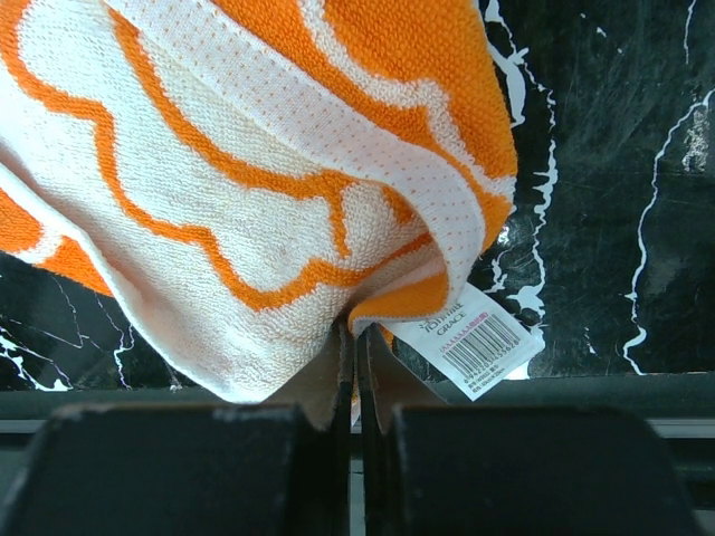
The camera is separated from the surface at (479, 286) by 14 centimeters.
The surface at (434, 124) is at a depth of 10 centimeters.
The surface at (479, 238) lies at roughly 11 centimeters from the camera.
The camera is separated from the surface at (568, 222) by 12 centimeters.
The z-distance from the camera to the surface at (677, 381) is 15 centimeters.
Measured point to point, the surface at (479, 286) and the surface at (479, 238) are 3 centimeters apart.
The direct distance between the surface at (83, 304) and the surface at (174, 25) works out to 12 centimeters.
